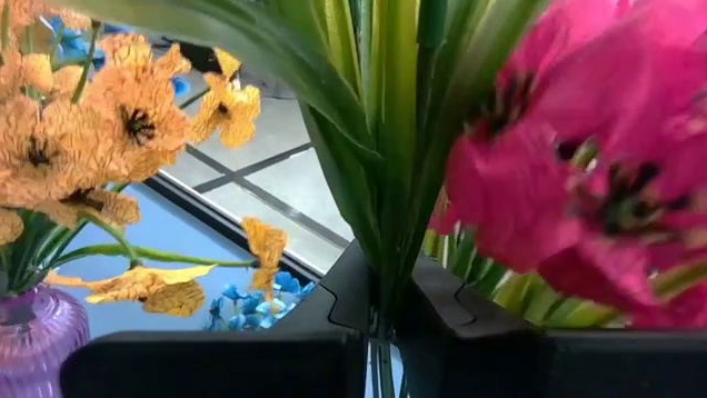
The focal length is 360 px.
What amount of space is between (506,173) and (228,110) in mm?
124

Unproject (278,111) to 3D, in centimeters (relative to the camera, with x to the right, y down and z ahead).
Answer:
(-63.2, -73.4, 302.2)

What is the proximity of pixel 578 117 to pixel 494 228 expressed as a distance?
0.086 ft

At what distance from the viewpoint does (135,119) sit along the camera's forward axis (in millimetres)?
106

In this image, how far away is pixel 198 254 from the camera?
0.432 meters

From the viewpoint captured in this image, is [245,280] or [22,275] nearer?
[22,275]

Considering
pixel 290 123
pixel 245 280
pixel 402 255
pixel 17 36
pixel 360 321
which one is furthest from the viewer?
pixel 290 123

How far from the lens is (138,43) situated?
0.114 m

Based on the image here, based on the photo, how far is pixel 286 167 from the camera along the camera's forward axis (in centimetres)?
237.1

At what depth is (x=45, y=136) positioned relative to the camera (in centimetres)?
10.5

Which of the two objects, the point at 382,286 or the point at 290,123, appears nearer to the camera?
the point at 382,286

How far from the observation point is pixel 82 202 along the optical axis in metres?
0.111

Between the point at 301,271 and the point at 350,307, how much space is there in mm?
383

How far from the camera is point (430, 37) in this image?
0.065 meters

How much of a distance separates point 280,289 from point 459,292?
0.319 metres

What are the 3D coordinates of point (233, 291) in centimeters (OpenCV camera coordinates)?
(-11.9, 9.2, 35.8)

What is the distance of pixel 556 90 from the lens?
6.7 centimetres

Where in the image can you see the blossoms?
(604, 188)
